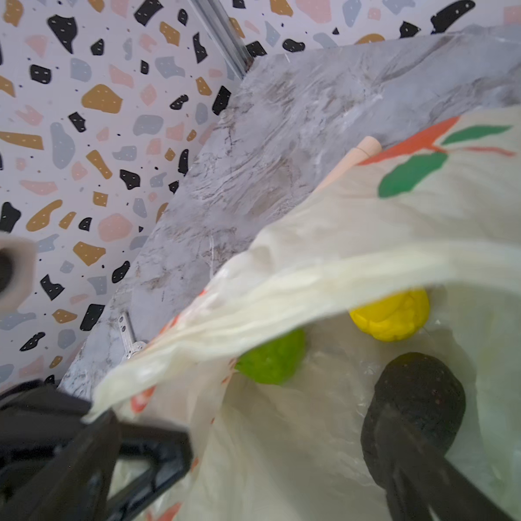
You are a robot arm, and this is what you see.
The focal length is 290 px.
* **approach-axis distance from fingertips to the green fruit near (270, 371):** 0.135 m
* **the yellow lemon near (394, 317) offset from the jaw tips along pointing direction:** 0.117 m
* **lateral move to align with the green fruit near (270, 371):** right: 0.023 m
